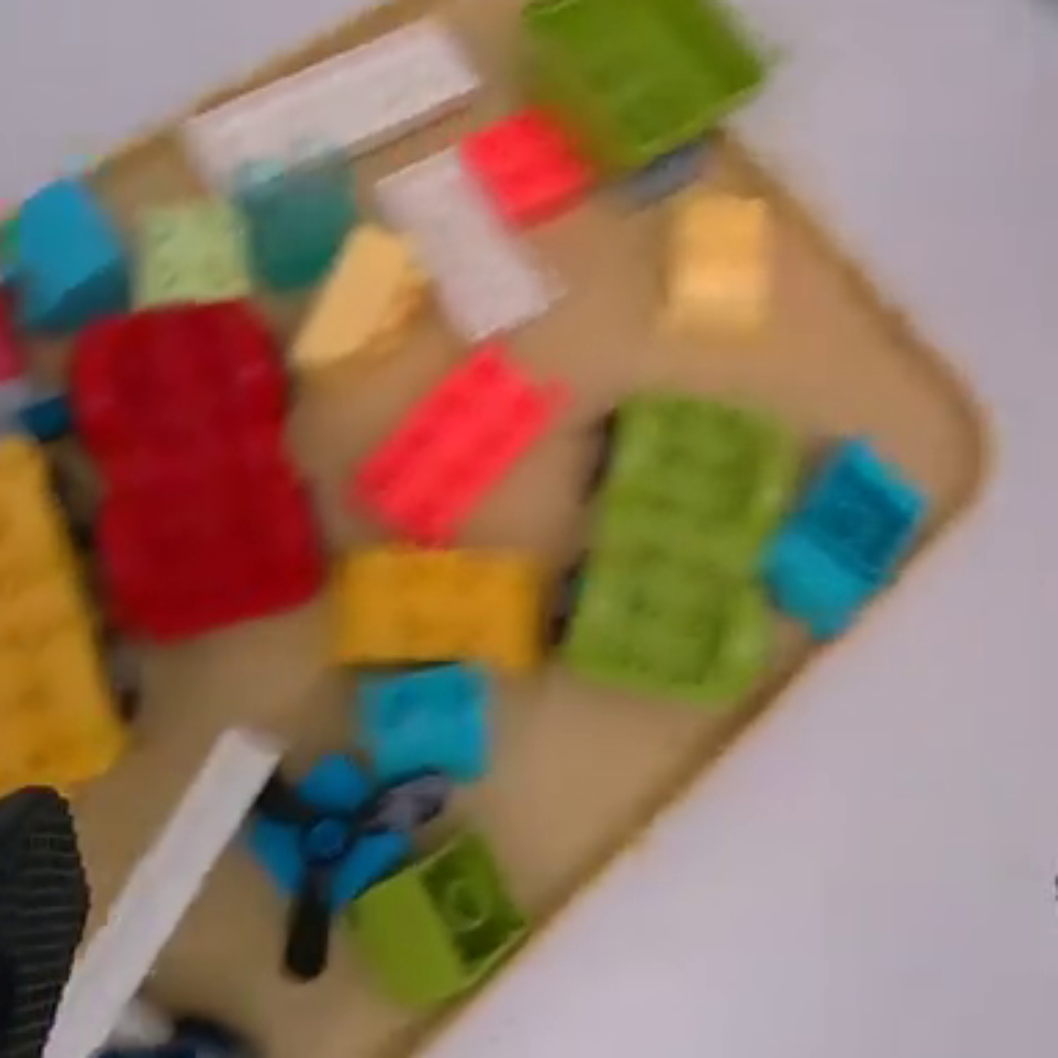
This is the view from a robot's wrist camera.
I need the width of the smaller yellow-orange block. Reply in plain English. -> A grasp on the smaller yellow-orange block requires a jaw opening of about 1.3 inches.
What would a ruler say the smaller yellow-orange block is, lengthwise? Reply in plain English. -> Judging from the image, the smaller yellow-orange block is about 2.4 inches long.
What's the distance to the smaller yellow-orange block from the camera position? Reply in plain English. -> The picture puts the smaller yellow-orange block at a depth of 12.2 inches.
